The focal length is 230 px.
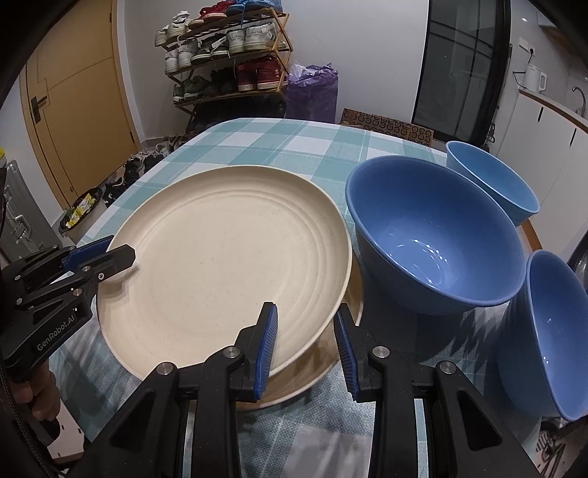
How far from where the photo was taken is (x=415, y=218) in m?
0.222

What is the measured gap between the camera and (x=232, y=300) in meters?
0.145

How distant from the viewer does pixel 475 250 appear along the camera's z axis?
0.594ft

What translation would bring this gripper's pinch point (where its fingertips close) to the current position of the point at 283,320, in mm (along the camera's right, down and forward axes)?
(-14, 4, 4)

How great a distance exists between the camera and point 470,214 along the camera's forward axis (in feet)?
0.618

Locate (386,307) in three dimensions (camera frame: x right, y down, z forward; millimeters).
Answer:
(74, 48, 190)

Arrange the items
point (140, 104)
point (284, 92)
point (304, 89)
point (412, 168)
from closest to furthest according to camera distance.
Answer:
point (412, 168) → point (304, 89) → point (284, 92) → point (140, 104)

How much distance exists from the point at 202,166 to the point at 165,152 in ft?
4.071

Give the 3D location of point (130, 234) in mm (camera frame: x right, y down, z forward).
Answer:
(-158, -18, 160)

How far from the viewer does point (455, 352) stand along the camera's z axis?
158 mm

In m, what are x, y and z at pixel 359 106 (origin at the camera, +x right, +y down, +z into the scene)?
(0.288, -0.770, 0.971)

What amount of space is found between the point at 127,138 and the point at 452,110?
2.725 meters

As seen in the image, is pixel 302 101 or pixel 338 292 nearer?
pixel 338 292

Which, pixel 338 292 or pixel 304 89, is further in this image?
pixel 304 89

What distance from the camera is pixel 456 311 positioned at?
12.3 cm

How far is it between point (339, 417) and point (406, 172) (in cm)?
22.8

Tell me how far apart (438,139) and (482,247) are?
184.6 centimetres

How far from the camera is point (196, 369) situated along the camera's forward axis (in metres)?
0.070

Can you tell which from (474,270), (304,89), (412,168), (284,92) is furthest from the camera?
(284,92)

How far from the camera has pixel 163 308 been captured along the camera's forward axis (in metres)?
0.140

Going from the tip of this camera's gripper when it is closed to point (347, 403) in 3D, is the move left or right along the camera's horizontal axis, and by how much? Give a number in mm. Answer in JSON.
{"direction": "right", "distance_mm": 30}

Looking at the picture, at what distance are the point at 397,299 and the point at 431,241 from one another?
0.343 ft

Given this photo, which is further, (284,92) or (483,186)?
(284,92)

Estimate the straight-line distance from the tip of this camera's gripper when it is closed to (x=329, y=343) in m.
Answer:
0.024

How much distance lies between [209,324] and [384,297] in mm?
149

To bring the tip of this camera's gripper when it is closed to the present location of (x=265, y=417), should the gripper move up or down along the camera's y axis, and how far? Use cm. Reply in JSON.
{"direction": "down", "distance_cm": 8.1}

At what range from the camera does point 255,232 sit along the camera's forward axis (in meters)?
0.176
